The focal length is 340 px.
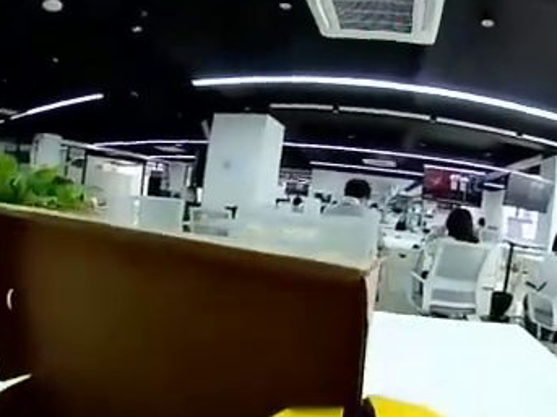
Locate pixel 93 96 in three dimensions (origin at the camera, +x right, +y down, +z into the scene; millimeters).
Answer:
(-2823, -1700, 4386)

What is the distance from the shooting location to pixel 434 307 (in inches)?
87.77

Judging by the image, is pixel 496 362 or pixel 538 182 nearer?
pixel 496 362

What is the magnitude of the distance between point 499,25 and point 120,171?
5.644m

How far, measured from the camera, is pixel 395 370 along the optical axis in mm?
512

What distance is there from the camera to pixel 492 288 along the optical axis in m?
2.872

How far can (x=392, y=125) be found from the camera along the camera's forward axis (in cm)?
471.4

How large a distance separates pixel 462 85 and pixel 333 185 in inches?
87.99

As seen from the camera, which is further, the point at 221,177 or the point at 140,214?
the point at 221,177

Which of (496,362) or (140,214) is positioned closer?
(496,362)

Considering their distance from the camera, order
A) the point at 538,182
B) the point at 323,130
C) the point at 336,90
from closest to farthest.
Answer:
the point at 538,182 < the point at 336,90 < the point at 323,130

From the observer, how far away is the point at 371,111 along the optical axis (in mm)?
4591

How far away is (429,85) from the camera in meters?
3.512

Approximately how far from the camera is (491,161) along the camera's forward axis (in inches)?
180.11

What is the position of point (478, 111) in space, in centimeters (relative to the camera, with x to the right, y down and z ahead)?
(254.9, -136.5, 382.5)

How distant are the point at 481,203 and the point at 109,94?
496.5 cm

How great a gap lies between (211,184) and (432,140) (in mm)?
3422

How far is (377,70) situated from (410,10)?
1.446 m

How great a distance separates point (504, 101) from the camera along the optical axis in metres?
3.344

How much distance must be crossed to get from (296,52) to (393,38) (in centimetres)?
116.8

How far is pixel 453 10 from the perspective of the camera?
7.078 feet

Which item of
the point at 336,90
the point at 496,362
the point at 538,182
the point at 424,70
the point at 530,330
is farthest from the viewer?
the point at 336,90

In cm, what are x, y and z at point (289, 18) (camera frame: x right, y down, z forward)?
(2.8, -171.6, 275.1)
